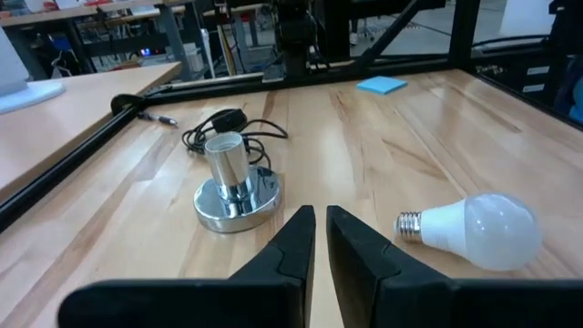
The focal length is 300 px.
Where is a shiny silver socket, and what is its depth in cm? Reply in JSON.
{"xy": [238, 197], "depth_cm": 30.6}
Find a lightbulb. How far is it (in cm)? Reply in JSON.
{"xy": [483, 228], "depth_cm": 19.6}
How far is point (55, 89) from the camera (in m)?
0.880
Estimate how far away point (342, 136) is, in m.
0.442
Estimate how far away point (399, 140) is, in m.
0.411
